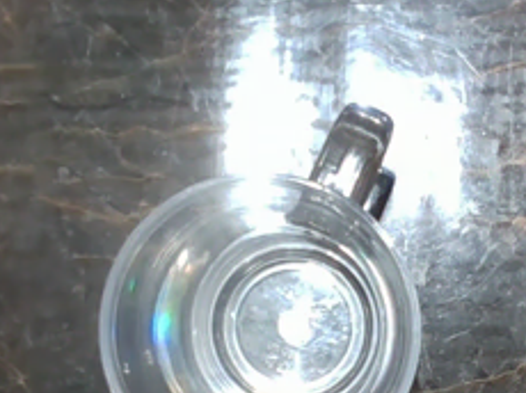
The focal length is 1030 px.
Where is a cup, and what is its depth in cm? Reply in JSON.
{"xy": [259, 311], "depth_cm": 42.1}
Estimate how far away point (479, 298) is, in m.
0.422
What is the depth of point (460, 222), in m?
0.422
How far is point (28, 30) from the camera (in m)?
0.420
